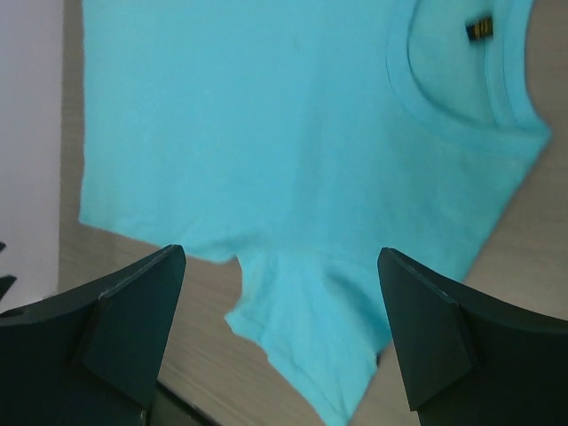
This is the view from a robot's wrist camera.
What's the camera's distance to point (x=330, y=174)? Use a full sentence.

The estimated depth of point (x=330, y=174) from the camera is 31.3 cm.

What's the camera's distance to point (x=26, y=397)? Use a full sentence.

The estimated depth of point (x=26, y=397) from the camera is 6.4 cm.

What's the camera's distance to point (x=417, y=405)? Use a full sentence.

The estimated depth of point (x=417, y=405) from the camera is 10.6 cm.

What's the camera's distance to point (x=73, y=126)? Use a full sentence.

The estimated depth of point (x=73, y=126) from the camera is 62.1 cm.

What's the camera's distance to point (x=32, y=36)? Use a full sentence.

The estimated depth of point (x=32, y=36) from the camera is 64.6 cm.

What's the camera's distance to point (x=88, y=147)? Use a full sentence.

The estimated depth of point (x=88, y=147) from the camera is 59.0 cm.

